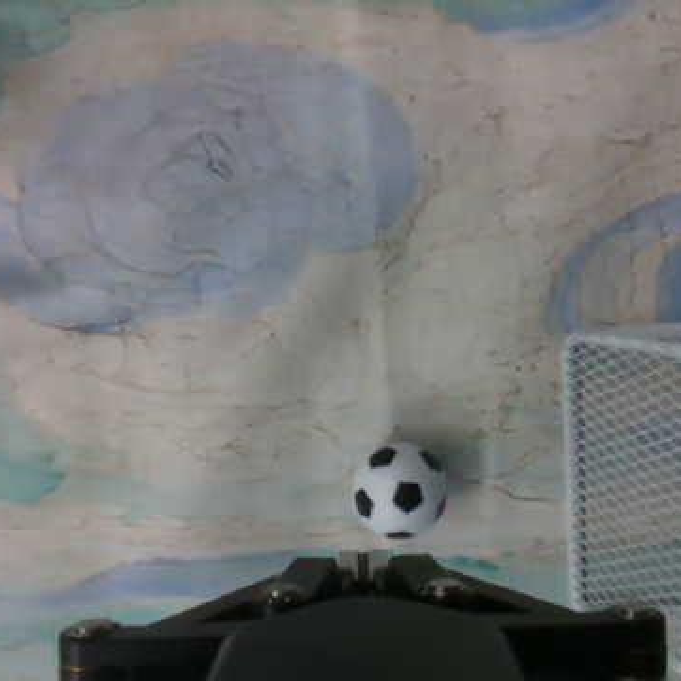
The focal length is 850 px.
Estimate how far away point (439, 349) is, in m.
0.32
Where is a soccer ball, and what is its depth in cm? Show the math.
Location: (400, 485)
Edge pixels: (399, 443), (399, 538)
Size in the image = 538 - 443 = 95 px
Physical size ~ 3.3 cm
Depth = focal length * physical size / size in the image = 850 * 3.3 / 95 = 29.5 cm
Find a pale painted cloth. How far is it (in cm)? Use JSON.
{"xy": [197, 243], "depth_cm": 32.0}
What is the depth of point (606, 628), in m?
0.12
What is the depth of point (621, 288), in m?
0.32
